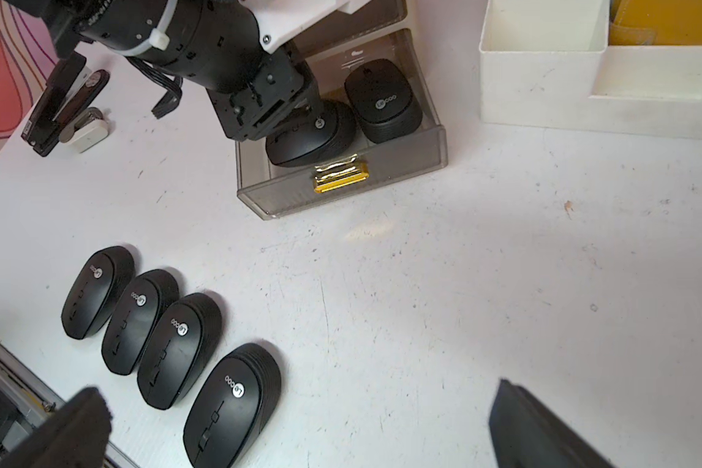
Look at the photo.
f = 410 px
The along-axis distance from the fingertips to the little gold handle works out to 27.9 centimetres.
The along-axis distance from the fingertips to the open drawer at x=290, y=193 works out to 28.2 centimetres.
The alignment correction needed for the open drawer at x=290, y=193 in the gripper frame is 1.9 centimetres to the left and 10.2 centimetres down.
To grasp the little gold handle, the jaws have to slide right.
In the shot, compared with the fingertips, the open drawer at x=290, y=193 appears higher.
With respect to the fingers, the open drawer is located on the left.
